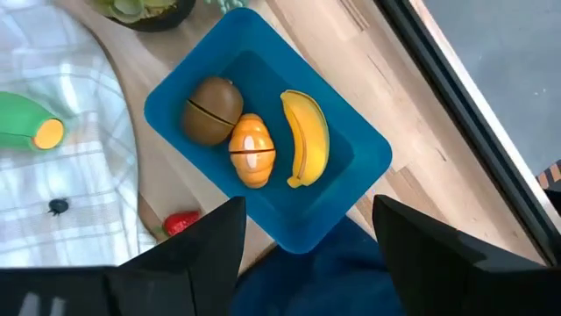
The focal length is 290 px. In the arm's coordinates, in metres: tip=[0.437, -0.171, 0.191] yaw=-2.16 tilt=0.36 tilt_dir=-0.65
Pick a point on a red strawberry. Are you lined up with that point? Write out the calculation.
Red strawberry: at (181, 219)
Going straight down, the gripper lands at: (293, 177)
Gap right in the picture ~ -0.109 m
Gap up in the picture ~ -0.040 m
Picture right, in the arm's axes = (cos(yaw), sin(yaw)) = (cos(-2.16), sin(-2.16)) = (-0.556, -0.831)
Picture up, in the arm's axes = (-sin(yaw), cos(yaw)) = (0.831, -0.556)
Move = gap right * picture right + gap up * picture up = -0.109 * (-0.556, -0.831) + (-0.040) * (0.831, -0.556) = (0.027, 0.113) m
Goal = tip + move = (0.437, -0.171) + (0.027, 0.113) = (0.464, -0.058) m
Distance to move = sqrt(0.027**2 + 0.113**2) = 0.116 m
Lined up (within 0.02 m)? 0.116 >= 0.02, so no
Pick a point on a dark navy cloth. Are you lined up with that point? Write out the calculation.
Dark navy cloth: at (331, 281)
Going straight down, the gripper lands at: (293, 177)
Gap right in the picture ~ 0.037 m
Gap up in the picture ~ -0.100 m
Picture right, in the arm's axes = (cos(yaw), sin(yaw)) = (cos(-2.16), sin(-2.16)) = (-0.556, -0.831)
Picture up, in the arm's axes = (-sin(yaw), cos(yaw)) = (0.831, -0.556)
Move = gap right * picture right + gap up * picture up = 0.037 * (-0.556, -0.831) + (-0.100) * (0.831, -0.556) = (-0.104, 0.025) m
Goal = tip + move = (0.437, -0.171) + (-0.104, 0.025) = (0.333, -0.146) m
Distance to move = sqrt((-0.104)**2 + 0.025**2) = 0.107 m
Lined up (within 0.02 m)? 0.107 >= 0.02, so no
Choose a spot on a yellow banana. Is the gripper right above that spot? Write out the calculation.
Yellow banana: at (302, 111)
Going straight down, the gripper lands at: (293, 177)
Gap right in the picture ~ 0.009 m
Gap up in the picture ~ 0.065 m
Picture right, in the arm's axes = (cos(yaw), sin(yaw)) = (cos(-2.16), sin(-2.16)) = (-0.556, -0.831)
Picture up, in the arm's axes = (-sin(yaw), cos(yaw)) = (0.831, -0.556)
Move = gap right * picture right + gap up * picture up = 0.009 * (-0.556, -0.831) + 0.065 * (0.831, -0.556) = (0.049, -0.044) m
Goal = tip + move = (0.437, -0.171) + (0.049, -0.044) = (0.486, -0.215) m
Distance to move = sqrt(0.049**2 + (-0.044)**2) = 0.066 m
Lined up (within 0.02 m)? 0.066 >= 0.02, so no
